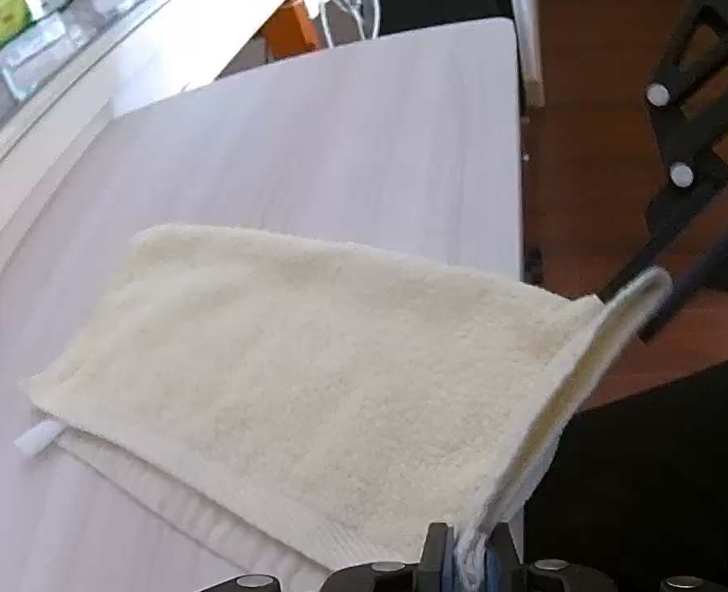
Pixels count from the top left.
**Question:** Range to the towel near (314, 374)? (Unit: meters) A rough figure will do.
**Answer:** I'd say 0.23 meters.

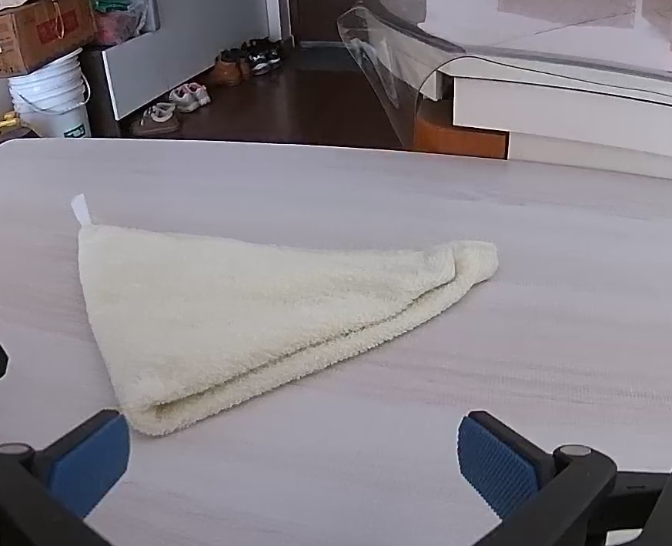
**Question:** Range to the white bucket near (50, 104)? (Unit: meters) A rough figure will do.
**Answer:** I'd say 1.88 meters.

